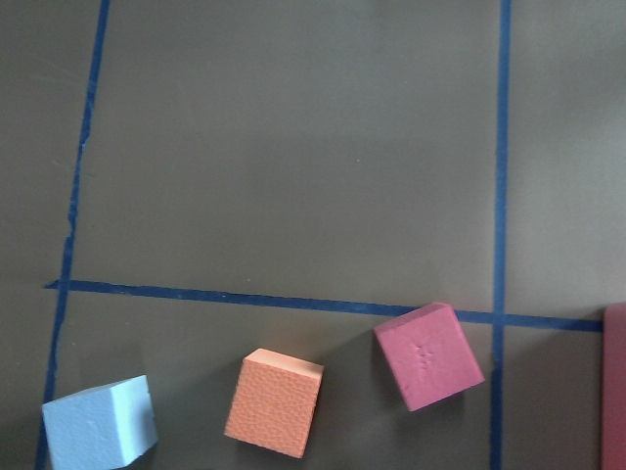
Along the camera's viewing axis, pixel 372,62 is 17 in out.
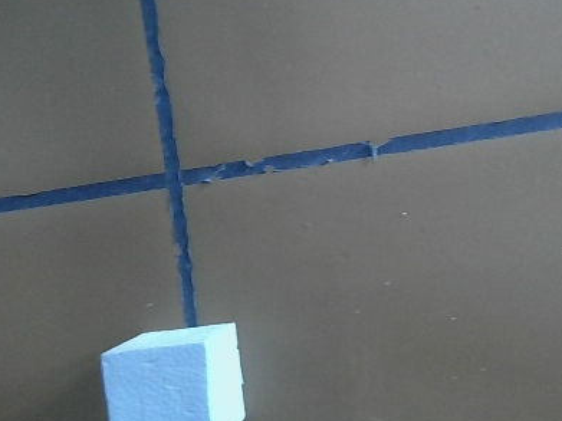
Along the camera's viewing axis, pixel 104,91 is 17 in out.
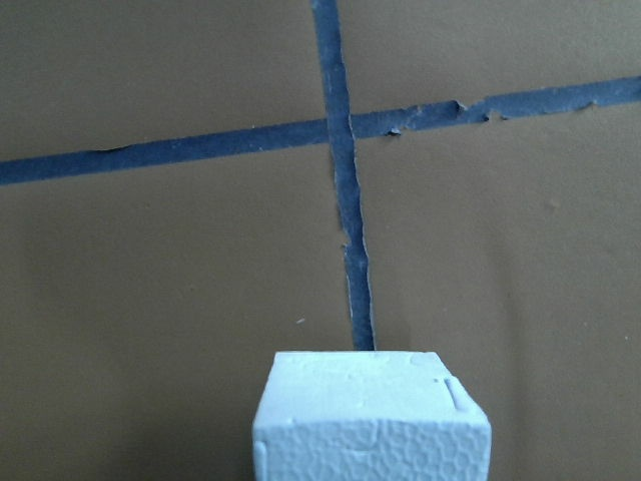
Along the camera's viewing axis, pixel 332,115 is 7 in out.
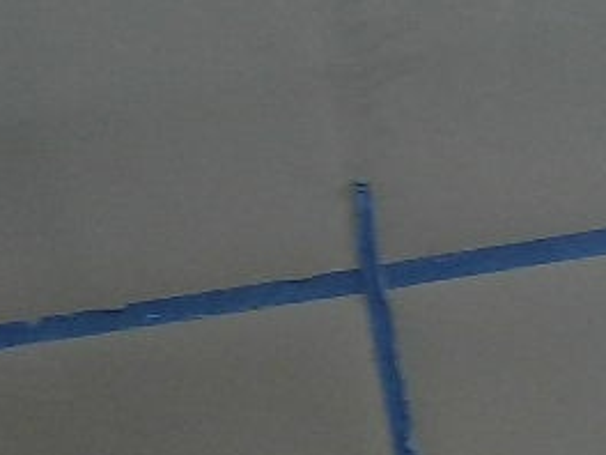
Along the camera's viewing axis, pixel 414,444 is 16 in out.
